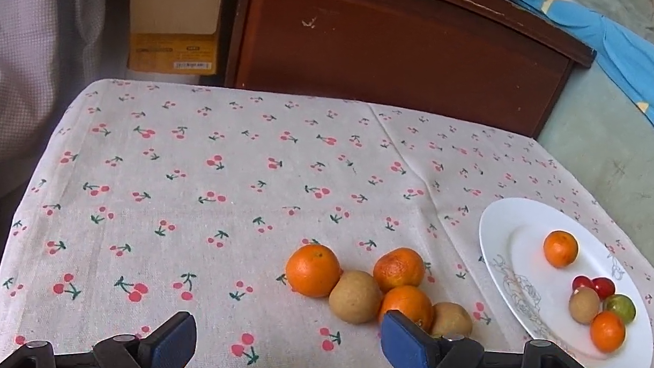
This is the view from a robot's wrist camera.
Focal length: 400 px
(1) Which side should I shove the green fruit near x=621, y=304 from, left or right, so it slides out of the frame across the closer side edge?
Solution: Left
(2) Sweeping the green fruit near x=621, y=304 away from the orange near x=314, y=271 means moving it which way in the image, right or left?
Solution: Right
